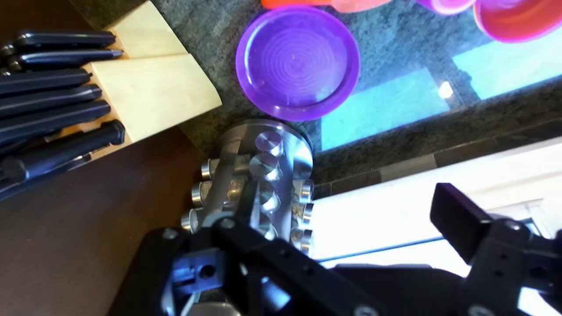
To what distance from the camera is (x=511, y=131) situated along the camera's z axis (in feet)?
1.80

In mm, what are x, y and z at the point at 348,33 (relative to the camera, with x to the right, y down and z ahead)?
(91, -174, 446)

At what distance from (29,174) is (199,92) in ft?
0.89

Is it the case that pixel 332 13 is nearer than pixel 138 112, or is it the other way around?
pixel 138 112

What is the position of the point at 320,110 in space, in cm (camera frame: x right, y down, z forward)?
(6.0, -7.9, 52.4)

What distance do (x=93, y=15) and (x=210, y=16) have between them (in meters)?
0.18

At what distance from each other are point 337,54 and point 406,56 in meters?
0.10

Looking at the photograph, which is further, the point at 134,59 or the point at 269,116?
the point at 269,116

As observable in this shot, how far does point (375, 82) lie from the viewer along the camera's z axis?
0.51 metres

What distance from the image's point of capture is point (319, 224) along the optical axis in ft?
2.22

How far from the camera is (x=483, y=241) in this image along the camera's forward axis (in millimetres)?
99

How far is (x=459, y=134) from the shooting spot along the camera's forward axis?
1.841 ft

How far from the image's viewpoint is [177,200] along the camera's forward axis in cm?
53.6

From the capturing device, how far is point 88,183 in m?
0.41

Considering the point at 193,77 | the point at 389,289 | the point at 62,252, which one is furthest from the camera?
the point at 193,77

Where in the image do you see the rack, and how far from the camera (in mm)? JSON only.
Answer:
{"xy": [287, 173], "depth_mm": 514}

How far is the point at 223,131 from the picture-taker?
59.7 centimetres

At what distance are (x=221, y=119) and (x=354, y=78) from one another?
0.24 metres
